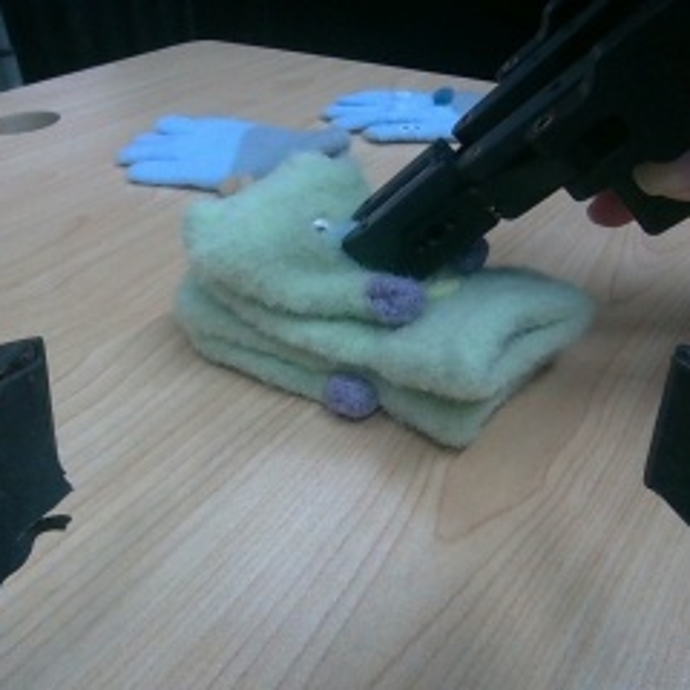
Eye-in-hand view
**Question:** Would a person facing the camera see the blue glove at (211, 153) to the right of the small purple knitted bobble at (392, 294)?
**Answer:** yes

**Question:** If both were the same real size, which would look smaller in the photo: the small purple knitted bobble at (392, 294) or the blue glove at (211, 153)?
**Answer:** the blue glove

**Question:** Discarding the one that sits higher in the picture, which of the small purple knitted bobble at (392, 294) or the blue glove at (211, 153) is kept?
**Answer:** the small purple knitted bobble

**Question:** If I'm looking into the lens and want the blue glove at (211, 153) moved next to the small purple knitted bobble at (392, 294), do I move it to my right or left?
**Answer:** left

**Question:** To stretch a string straight from the camera to one object, which needs the longer string, the blue glove at (211, 153) or the small purple knitted bobble at (392, 294)?
**Answer:** the blue glove

